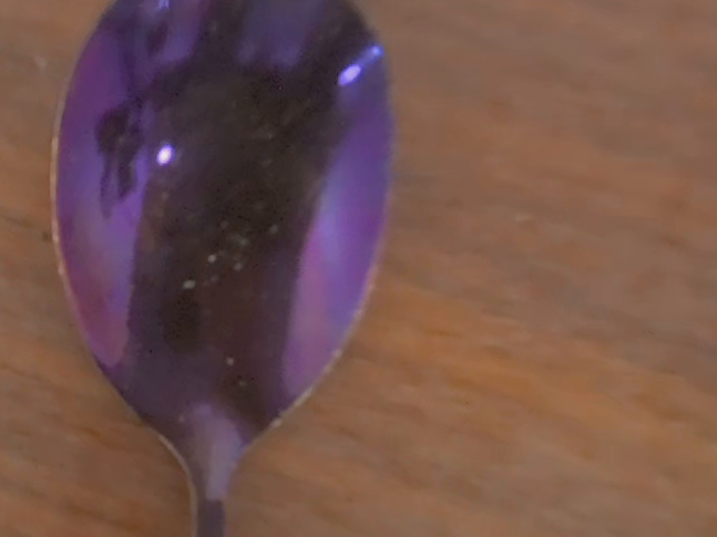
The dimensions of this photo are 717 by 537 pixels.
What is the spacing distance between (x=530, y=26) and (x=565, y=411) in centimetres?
4.9

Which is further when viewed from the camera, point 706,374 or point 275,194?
point 706,374

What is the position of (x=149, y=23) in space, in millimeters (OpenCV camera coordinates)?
(-26, -29, 93)

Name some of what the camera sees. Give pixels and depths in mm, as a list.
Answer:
- small purple spoon (227, 190): 94 mm

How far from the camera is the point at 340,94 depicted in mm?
99

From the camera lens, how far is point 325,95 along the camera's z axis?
0.322ft

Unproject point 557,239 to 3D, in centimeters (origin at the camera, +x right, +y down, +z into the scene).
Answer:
(2.5, -0.3, 11.9)

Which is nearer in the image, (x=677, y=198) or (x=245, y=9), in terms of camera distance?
(x=245, y=9)

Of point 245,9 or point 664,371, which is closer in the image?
point 245,9

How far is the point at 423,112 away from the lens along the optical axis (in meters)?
0.113

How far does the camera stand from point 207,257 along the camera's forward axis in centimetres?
9.4

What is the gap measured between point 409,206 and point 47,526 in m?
0.065

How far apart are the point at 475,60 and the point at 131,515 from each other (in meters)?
0.075

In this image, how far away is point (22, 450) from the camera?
3.70 inches

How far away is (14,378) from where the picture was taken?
0.308 ft

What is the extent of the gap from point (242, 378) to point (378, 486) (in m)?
0.027

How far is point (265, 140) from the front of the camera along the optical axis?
0.095 meters

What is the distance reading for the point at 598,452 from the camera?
121mm
